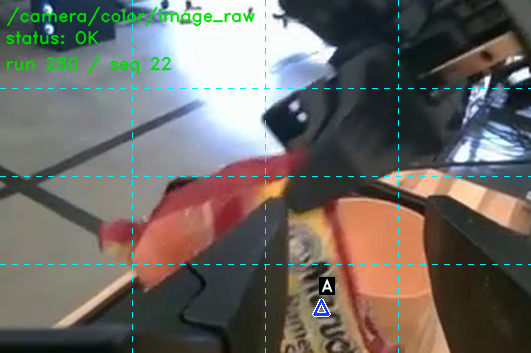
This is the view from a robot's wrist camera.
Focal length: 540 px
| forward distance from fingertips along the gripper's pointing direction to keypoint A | 84 millimeters |
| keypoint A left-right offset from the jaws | 8 millimeters to the left |
